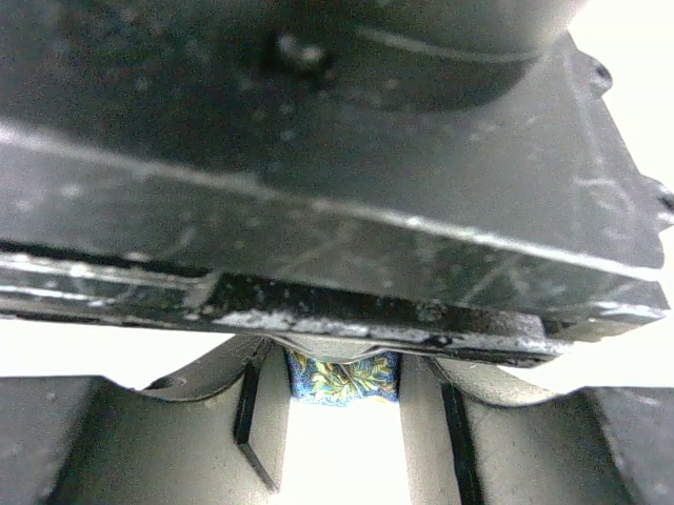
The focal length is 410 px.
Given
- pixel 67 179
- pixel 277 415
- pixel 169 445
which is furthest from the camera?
pixel 277 415

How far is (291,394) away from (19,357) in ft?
0.417

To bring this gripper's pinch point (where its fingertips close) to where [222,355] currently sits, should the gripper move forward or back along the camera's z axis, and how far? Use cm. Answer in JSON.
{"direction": "back", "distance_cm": 5.7}

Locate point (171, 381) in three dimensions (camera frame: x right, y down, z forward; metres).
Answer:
(-0.031, 0.024, 0.075)

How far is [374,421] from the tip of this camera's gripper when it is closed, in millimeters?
62

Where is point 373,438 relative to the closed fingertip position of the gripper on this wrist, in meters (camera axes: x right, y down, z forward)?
(0.013, 0.063, 0.032)

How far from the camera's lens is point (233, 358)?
0.089 m

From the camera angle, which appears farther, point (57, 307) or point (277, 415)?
point (277, 415)

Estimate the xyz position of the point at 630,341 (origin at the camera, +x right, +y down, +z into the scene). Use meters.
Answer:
(0.109, 0.034, 0.154)

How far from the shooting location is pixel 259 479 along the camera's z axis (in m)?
0.082

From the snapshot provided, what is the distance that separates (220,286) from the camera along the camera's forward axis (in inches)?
1.85

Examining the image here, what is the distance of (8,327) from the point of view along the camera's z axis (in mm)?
165

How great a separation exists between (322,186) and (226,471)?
0.185 ft

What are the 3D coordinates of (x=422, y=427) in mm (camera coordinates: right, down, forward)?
(16, 35, 83)

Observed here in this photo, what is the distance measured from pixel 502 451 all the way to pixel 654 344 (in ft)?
0.478

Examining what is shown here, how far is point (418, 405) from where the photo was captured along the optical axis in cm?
8.8

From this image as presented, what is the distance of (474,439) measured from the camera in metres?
0.053

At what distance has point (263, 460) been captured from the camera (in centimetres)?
8.3

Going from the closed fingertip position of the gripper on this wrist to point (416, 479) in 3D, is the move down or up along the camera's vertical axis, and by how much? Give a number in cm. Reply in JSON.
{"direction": "down", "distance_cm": 3.2}

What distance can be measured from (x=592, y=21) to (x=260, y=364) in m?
0.128

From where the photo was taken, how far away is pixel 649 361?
0.158 m

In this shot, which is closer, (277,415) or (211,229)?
(211,229)

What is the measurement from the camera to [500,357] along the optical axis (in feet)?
0.209

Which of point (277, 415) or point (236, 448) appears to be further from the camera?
point (277, 415)

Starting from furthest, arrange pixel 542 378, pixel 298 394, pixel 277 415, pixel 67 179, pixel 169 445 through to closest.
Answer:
pixel 542 378
pixel 298 394
pixel 277 415
pixel 169 445
pixel 67 179
